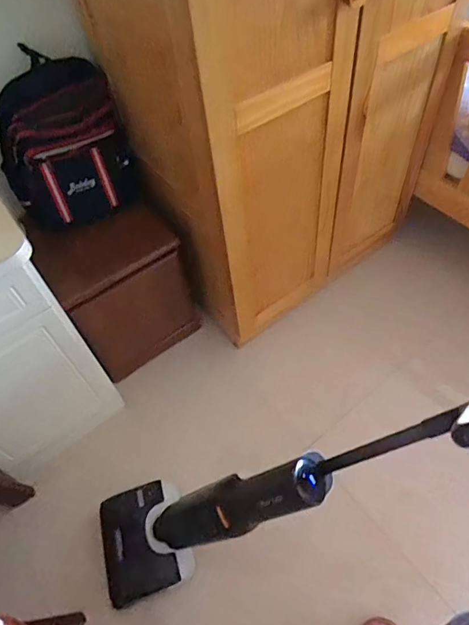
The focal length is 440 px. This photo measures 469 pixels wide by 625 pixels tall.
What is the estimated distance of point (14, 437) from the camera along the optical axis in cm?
122.7

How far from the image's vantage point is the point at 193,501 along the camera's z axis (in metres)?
1.003

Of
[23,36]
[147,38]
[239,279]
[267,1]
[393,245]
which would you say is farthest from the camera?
[393,245]

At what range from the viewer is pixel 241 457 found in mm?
1449

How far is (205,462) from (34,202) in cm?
94.1

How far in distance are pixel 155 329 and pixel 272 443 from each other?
518 millimetres

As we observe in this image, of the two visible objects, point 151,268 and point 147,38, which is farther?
point 151,268

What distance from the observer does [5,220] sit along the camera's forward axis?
3.403 ft

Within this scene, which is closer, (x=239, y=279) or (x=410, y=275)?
(x=239, y=279)

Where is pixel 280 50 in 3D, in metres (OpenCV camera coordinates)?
(0.096, -0.537, 0.882)

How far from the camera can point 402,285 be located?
1.760 m

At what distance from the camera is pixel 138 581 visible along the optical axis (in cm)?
115.6

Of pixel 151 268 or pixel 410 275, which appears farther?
pixel 410 275

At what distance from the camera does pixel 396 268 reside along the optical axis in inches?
68.21

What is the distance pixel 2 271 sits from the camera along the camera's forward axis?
859 millimetres

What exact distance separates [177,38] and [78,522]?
4.372 feet

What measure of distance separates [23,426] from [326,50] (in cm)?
118.7

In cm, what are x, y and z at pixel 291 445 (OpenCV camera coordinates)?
(17.9, 41.4, 140.0)

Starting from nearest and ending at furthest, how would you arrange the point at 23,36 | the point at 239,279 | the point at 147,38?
the point at 147,38 < the point at 23,36 < the point at 239,279

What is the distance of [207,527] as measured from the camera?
98.7cm

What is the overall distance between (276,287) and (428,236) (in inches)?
24.90

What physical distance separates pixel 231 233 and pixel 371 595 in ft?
3.493

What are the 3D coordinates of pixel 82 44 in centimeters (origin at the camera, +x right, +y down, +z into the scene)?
(-35.4, -62.8, 102.1)
